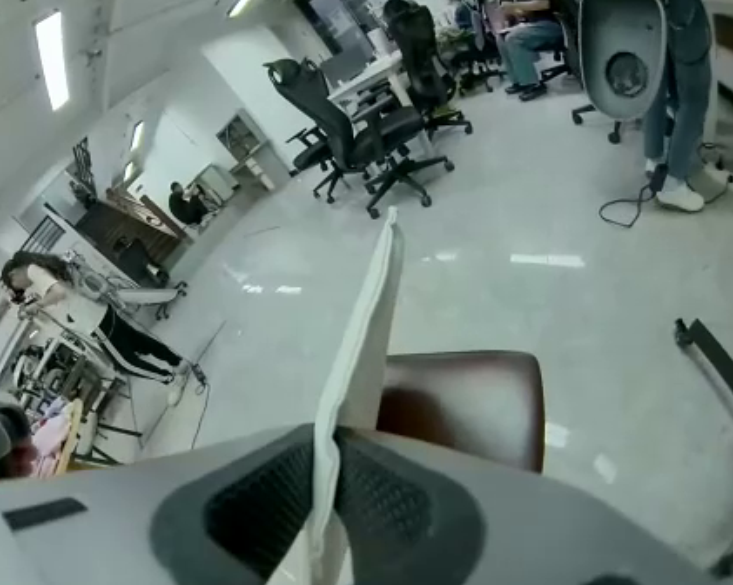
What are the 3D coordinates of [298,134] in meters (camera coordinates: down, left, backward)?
(-1.508, 0.609, -2.239)

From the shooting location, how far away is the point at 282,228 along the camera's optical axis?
8.195 ft

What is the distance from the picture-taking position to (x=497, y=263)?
3.375 ft

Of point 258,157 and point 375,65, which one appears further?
point 258,157

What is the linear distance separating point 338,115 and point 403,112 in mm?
401

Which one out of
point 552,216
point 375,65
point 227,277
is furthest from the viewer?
point 227,277

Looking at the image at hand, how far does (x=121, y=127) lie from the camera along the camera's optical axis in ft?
9.92

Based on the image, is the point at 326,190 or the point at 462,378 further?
the point at 326,190

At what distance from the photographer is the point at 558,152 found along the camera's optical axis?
1.25 m

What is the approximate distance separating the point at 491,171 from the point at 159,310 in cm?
393.4

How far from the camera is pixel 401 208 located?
1.64 m

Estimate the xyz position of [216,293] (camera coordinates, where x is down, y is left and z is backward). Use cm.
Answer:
(0.1, 149.0, -236.8)

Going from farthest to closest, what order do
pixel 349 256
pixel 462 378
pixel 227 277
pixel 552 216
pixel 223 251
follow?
pixel 223 251 > pixel 227 277 > pixel 349 256 > pixel 552 216 > pixel 462 378

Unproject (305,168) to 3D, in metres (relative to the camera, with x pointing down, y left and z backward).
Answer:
(-1.075, 0.502, -2.099)

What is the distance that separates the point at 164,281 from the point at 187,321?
88.9cm

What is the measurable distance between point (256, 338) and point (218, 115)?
3727 millimetres

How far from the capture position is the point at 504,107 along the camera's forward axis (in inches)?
75.48

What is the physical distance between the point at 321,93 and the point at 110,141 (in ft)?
15.64

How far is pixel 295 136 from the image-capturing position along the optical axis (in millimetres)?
2249

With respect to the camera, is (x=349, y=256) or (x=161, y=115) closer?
(x=349, y=256)

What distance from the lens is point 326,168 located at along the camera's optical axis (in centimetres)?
227.7

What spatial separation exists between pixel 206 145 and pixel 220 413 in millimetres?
4517

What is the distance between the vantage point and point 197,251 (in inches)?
137.58
